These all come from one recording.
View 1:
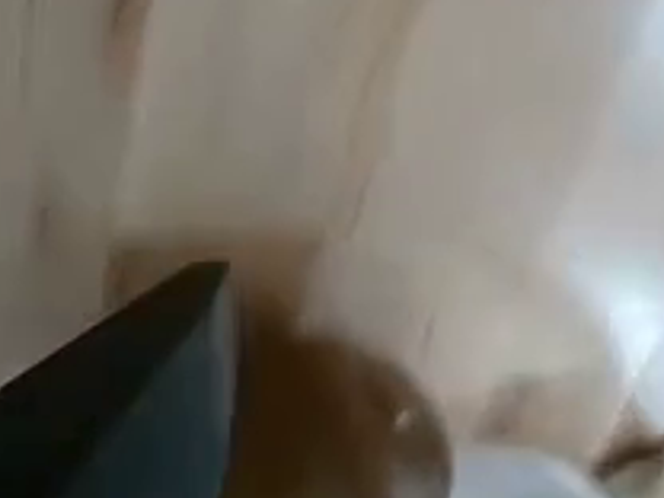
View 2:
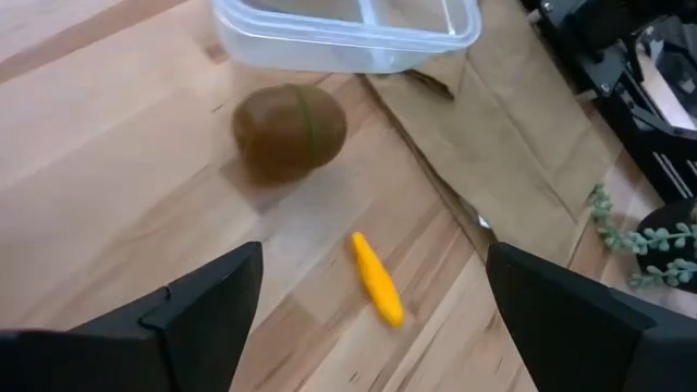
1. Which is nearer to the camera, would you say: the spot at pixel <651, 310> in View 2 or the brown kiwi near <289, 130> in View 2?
The spot at pixel <651, 310> in View 2, by the look of it.
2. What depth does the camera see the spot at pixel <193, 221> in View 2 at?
That's 7.7 in.
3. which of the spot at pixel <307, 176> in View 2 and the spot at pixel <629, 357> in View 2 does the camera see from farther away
Probably the spot at pixel <307, 176> in View 2.
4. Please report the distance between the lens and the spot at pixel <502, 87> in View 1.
I'd say 7.2 in.
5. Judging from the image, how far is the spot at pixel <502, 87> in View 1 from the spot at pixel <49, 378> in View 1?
That's roughly 4.8 in.
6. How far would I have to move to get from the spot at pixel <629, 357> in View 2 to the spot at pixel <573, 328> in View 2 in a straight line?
0.5 in or so.
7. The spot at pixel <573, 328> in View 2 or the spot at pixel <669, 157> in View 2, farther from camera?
It's the spot at pixel <669, 157> in View 2.
